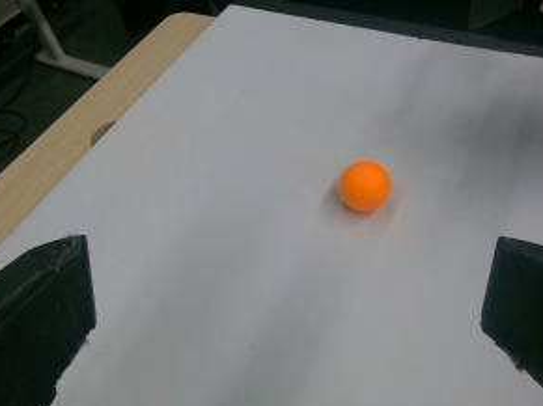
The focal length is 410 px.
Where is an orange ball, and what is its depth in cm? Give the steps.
Location: (366, 185)
Endpoints: (364, 161), (364, 211)
Span in the image = 211 - 161 = 50 px
True span ~ 3.9 cm
Distance from the camera = focal length * true span / span in the image = 410 * 3.9 / 50 = 32.0 cm
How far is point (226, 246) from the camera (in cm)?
32.9
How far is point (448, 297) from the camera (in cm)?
28.6
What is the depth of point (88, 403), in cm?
27.0
